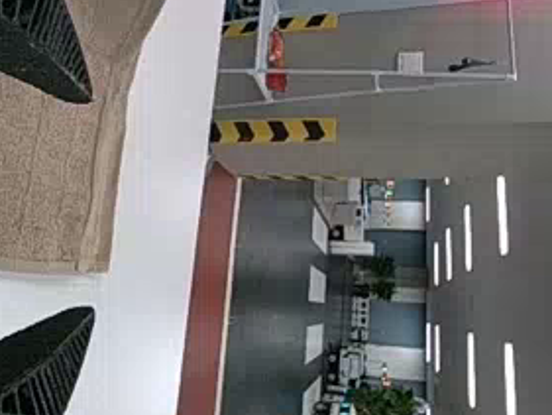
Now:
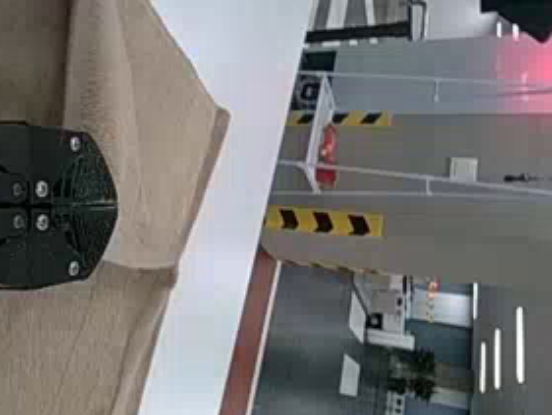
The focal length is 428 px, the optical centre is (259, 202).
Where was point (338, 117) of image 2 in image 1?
[283, 21]
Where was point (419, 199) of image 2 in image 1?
[370, 97]
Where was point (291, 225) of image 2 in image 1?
[247, 138]
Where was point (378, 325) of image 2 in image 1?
[339, 237]
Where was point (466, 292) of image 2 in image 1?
[419, 198]
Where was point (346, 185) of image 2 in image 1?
[298, 91]
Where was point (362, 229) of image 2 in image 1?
[317, 133]
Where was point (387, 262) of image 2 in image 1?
[343, 165]
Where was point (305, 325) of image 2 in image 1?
[271, 240]
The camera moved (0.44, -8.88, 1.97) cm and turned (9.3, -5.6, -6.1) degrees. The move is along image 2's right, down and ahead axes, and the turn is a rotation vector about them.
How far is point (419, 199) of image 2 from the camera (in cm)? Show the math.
Match in image 1: (370, 97)
Lens distortion: small
With the camera's turn undone = (370, 97) rotated by (-9.3, 5.6, 6.1) degrees = (420, 181)
Shift in y = 181 - 199 = -18 px
Pixels from centre = 181 - 202 = -21 px
Depth = (focal length * move down - pixels from centre * move ahead) / shift = (428 * (-8.88) - (-21) * 1.97) / (-18) = (-3800.64 - (-41.37)) / (-18) = -3759.27 / (-18) = 208.8 cm
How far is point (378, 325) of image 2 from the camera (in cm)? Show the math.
Match in image 1: (339, 237)
Lens distortion: small
With the camera's turn undone = (339, 237) rotated by (-9.3, 5.6, 6.1) degrees = (378, 321)
Shift in y = 321 - 325 = -4 px, too small to triangulate
Depth: about 888.1 cm
